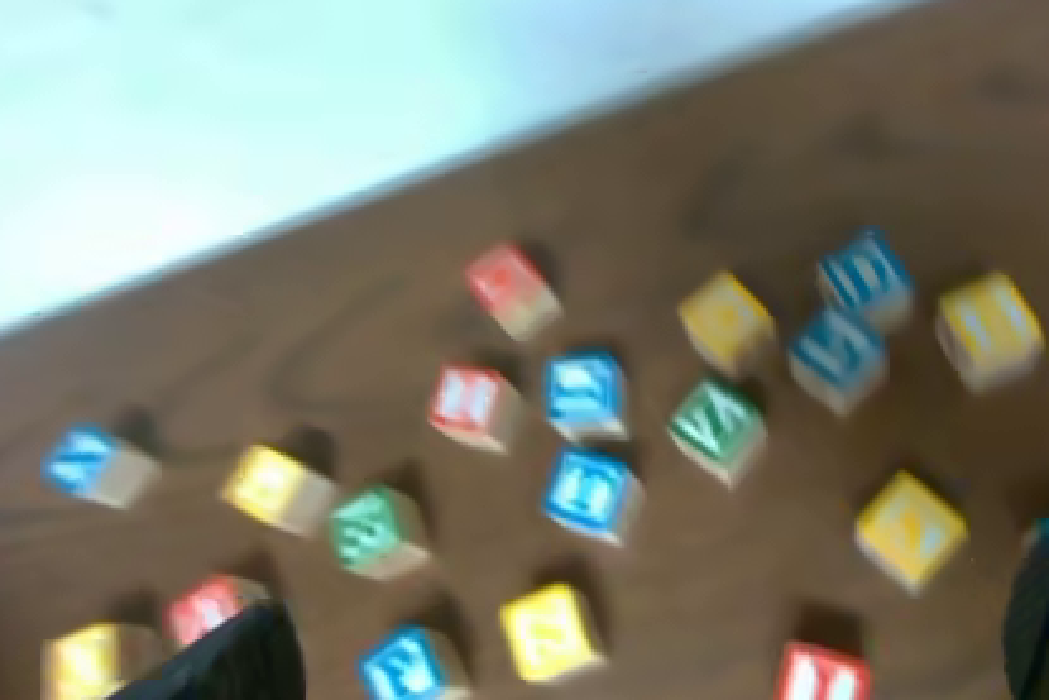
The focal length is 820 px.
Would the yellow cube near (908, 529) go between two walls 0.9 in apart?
no

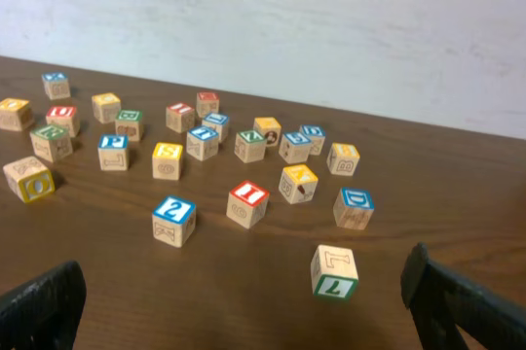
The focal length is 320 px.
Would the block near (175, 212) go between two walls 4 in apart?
yes

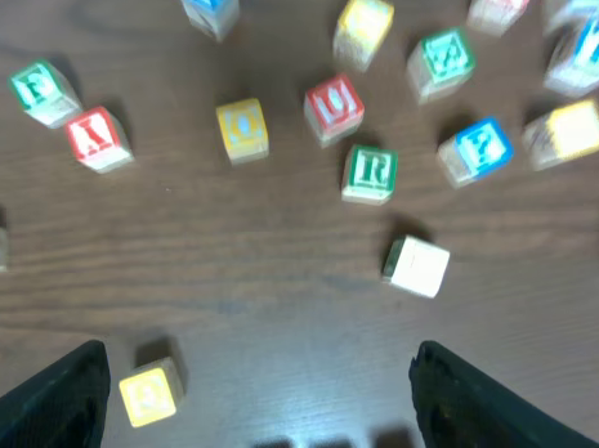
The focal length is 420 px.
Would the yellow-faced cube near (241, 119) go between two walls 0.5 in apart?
no

